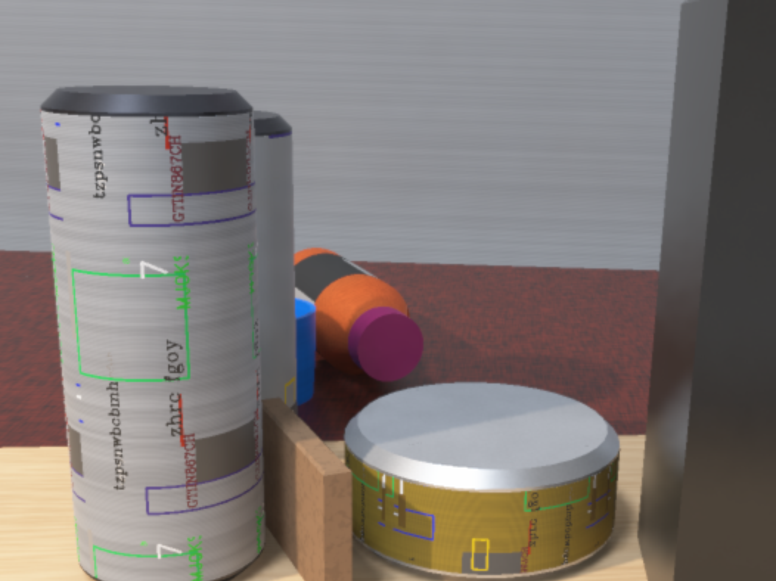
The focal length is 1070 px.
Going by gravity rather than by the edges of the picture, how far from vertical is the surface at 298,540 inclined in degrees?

about 0 degrees

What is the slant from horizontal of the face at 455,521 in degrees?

about 90 degrees

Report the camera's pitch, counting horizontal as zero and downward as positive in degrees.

about 13 degrees

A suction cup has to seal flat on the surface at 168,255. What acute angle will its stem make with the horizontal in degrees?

about 0 degrees

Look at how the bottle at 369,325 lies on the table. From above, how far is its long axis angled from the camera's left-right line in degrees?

about 69 degrees

